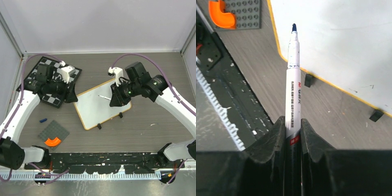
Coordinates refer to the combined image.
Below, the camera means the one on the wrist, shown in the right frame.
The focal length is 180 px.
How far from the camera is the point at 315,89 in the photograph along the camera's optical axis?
37.1 cm

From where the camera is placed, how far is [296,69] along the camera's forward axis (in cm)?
12.1

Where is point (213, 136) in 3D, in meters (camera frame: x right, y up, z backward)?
(-0.225, -0.107, -0.496)

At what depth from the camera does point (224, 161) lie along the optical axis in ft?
0.109

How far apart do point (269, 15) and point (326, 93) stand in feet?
0.704

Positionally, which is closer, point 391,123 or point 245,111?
point 391,123

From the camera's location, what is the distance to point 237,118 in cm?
45.6

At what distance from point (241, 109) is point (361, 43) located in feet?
1.107

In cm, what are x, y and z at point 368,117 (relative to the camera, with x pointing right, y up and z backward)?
(14.3, -3.8, -33.5)

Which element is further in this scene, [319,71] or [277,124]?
[319,71]

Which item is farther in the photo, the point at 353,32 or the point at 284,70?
the point at 284,70

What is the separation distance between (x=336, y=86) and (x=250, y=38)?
23.6 centimetres

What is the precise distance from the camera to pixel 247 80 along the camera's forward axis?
1.429ft

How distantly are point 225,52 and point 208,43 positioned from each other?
0.054m

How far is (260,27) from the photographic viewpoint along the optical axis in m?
0.404

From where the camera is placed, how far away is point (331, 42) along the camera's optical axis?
9.50 inches

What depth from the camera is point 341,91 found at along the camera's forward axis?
347 mm

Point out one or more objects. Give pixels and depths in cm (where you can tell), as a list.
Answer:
- white marker [293,81]: 11.8 cm
- board [379,53]
